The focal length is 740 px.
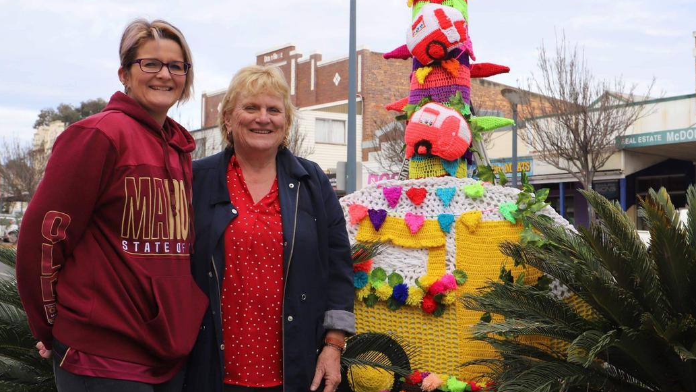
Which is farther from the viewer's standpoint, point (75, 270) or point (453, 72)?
point (453, 72)

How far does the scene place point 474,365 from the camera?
12.6ft

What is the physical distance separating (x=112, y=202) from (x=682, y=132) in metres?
19.6

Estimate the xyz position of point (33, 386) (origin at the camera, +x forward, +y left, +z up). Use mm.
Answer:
(3354, 1393, -842)

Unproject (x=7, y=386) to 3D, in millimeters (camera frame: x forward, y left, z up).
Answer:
(3335, 1499, -836)

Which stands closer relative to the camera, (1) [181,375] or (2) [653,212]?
(1) [181,375]

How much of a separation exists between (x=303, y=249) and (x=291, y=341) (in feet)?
0.97

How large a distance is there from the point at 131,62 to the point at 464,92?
2.67 meters

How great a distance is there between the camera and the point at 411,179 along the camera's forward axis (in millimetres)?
4289

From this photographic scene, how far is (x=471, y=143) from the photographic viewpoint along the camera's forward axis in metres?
4.49

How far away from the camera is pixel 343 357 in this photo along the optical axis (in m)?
3.40

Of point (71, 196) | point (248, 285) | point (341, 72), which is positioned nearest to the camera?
point (71, 196)

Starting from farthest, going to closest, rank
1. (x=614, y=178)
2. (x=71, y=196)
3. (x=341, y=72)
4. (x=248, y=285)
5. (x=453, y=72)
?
1. (x=341, y=72)
2. (x=614, y=178)
3. (x=453, y=72)
4. (x=248, y=285)
5. (x=71, y=196)

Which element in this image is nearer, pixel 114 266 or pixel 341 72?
pixel 114 266

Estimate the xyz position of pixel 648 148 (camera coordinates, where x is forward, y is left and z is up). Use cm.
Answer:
(2061, -849, 135)

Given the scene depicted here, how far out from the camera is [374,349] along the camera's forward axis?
3.55 meters

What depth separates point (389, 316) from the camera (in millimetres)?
4088

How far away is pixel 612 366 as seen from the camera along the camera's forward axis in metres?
3.67

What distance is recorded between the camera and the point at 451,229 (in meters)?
4.02

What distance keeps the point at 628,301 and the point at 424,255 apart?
111 centimetres

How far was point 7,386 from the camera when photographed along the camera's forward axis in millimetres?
3331

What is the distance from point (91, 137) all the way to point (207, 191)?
0.51 m

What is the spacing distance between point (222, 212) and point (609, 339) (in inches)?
71.8
